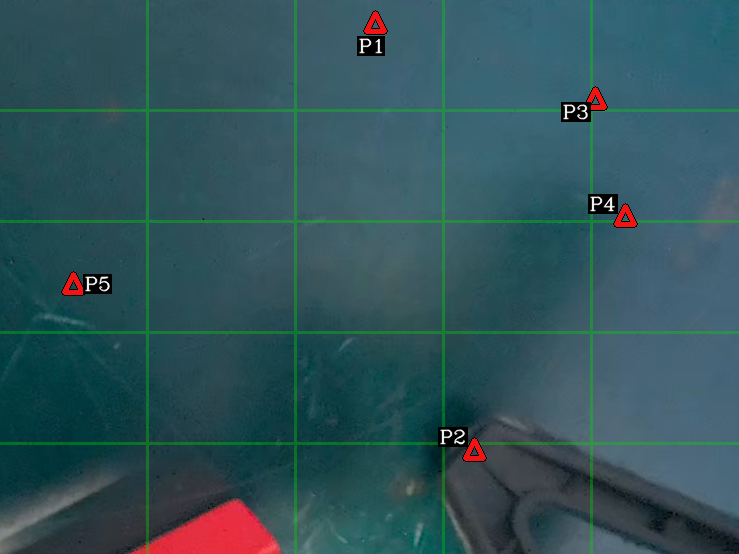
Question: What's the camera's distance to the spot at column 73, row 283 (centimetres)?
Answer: 7.9 centimetres.

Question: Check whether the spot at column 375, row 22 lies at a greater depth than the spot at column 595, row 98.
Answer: No.

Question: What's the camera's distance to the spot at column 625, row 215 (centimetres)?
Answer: 14.4 centimetres.

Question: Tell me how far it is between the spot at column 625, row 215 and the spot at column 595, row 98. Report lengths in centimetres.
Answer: 2.4 centimetres.

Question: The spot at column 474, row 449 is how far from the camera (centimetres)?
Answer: 12.5 centimetres.

